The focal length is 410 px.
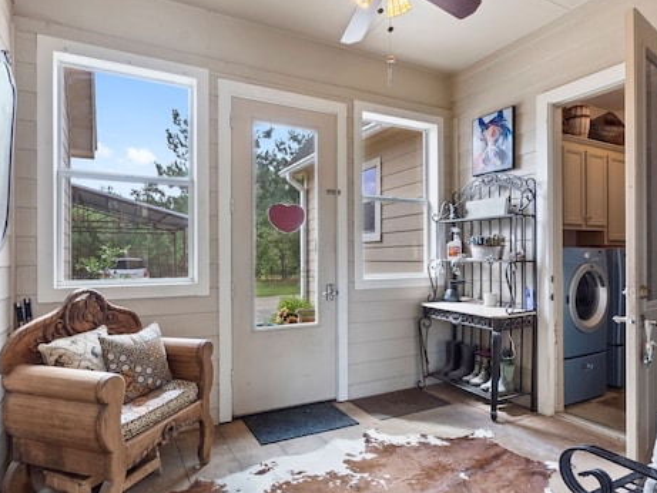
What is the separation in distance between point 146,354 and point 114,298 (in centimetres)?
59

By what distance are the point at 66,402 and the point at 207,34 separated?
2.48m

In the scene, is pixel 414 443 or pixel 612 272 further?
pixel 612 272

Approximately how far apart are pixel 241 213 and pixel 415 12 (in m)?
1.85

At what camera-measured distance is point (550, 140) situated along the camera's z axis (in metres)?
3.15

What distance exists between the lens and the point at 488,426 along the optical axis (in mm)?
2859

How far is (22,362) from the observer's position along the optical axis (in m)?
1.88

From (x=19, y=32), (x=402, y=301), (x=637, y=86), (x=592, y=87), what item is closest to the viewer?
(x=637, y=86)

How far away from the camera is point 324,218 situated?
129 inches

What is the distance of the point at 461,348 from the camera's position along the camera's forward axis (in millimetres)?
3735

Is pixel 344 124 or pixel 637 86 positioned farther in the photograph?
pixel 344 124

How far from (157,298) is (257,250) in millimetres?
777

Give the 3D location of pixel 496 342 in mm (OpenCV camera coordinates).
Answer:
(1197, 693, 2976)

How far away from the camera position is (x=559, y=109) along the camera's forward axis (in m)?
3.21

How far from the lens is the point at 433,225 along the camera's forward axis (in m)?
3.85

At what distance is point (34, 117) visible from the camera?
7.82 ft

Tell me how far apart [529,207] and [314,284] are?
5.81 feet

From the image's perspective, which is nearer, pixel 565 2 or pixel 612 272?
pixel 565 2

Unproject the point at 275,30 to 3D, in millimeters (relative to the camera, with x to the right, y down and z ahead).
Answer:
(-402, -1615, 3162)

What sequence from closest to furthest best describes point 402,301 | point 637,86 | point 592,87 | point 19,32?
point 637,86 → point 19,32 → point 592,87 → point 402,301

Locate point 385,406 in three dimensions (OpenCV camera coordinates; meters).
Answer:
(0.44, 1.26, 3.22)

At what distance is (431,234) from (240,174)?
185 centimetres

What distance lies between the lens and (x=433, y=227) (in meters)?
3.85
